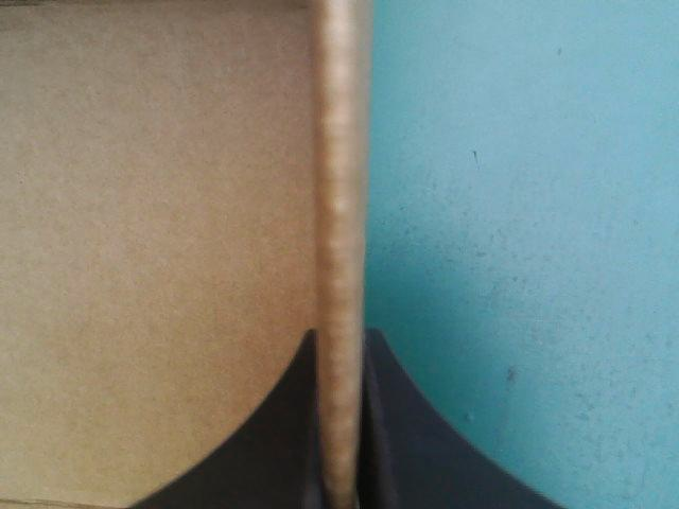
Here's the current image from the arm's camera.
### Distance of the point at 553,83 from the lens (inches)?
approximately 13.9 in

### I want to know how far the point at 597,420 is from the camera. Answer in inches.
approximately 12.2 in

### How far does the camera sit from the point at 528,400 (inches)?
approximately 12.6 in

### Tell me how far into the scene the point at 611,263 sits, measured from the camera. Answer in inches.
approximately 12.7 in

